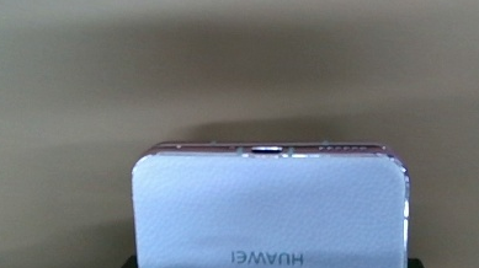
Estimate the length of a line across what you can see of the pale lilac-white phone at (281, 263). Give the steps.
Real size ≈ 7.2 cm
Opposite edges: (138, 263), (405, 263)
Size in the image = 405 - 138 = 267 px
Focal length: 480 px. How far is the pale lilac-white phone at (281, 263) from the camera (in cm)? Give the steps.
Depth = focal length * real size / size in the image = 480 * 7.2 / 267 = 12.9 cm
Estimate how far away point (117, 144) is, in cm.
17.5
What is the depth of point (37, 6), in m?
0.16
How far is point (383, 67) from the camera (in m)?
0.19
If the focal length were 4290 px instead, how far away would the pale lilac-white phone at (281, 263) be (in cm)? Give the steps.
Depth = focal length * real size / size in the image = 4290 * 7.2 / 267 = 115.7 cm
